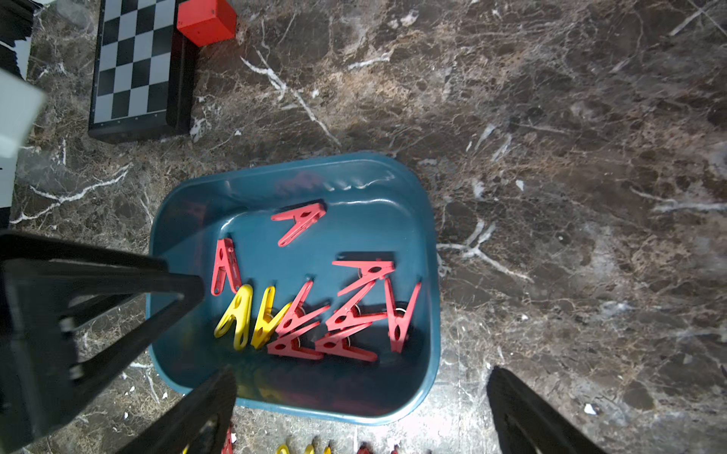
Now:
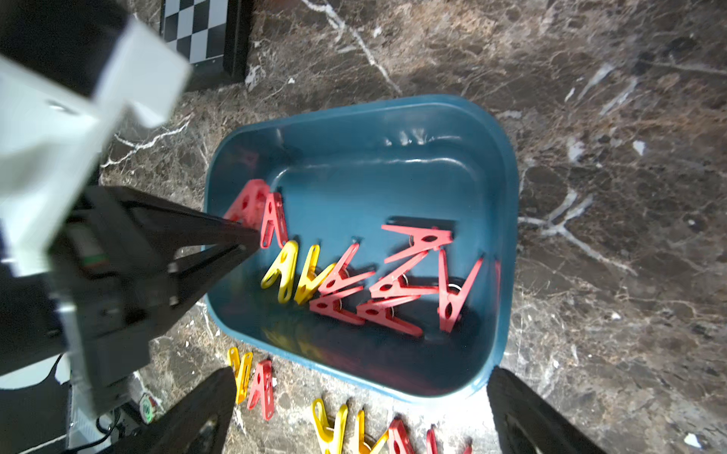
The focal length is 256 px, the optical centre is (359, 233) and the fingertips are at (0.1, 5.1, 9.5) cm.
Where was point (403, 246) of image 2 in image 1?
[353, 279]
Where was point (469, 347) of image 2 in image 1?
[415, 363]
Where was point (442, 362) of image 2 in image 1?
[395, 381]
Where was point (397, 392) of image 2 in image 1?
[358, 418]
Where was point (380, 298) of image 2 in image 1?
[336, 330]
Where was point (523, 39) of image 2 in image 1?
[431, 104]
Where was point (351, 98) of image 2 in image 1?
[296, 149]
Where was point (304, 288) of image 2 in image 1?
[261, 331]
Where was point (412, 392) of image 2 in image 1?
[372, 414]
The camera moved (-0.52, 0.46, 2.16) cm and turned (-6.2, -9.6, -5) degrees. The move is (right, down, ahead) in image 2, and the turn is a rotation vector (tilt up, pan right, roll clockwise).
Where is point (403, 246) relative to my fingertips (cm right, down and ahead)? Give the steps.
Match in image 1: (353, 279)
Lens distortion: small
Corrected for the turn = (353, 279) rotated by (6.2, 9.6, 5) degrees = (393, 252)
Disparity in x = 393 - 403 = -10 px
Pixels from centre = 393 - 359 = 34 px
Depth = (focal length × move right - pixels from centre × move ahead) / disparity = (256 × (-0.52) - 34 × 2.16) / (-10) = (-133.12 - 73.44) / (-10) = -206.56 / (-10) = 20.7 cm
Right of the camera = (x - centre x) × depth / focal length = (403 - 359) × 20.7 / 256 = 3.6 cm
Down from the camera = (y - centre y) × depth / focal length = (246 - 233) × 20.7 / 256 = 1.1 cm
From the fingertips = (right, down, depth) - fingertips = (3.6, 1.1, 20.7) - (0.1, 5.1, 9.5) = (3.5, -4.0, 11.2) cm
Would closing now pinch that exact spot? no
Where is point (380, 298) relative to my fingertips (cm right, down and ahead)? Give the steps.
Match in image 1: (336, 330)
Lens distortion: small
Corrected for the turn = (336, 330) rotated by (6.2, 9.6, 5) degrees = (372, 299)
Disparity in x = 372 - 380 = -8 px, too small to triangulate
Depth ≈ 21.8 cm
Right of the camera ≈ 1.8 cm
Down from the camera ≈ 5.2 cm
From the fingertips = (right, down, depth) - fingertips = (1.8, 5.2, 21.8) - (0.1, 5.1, 9.5) = (1.7, 0.1, 12.3) cm
Would closing now pinch that exact spot? no
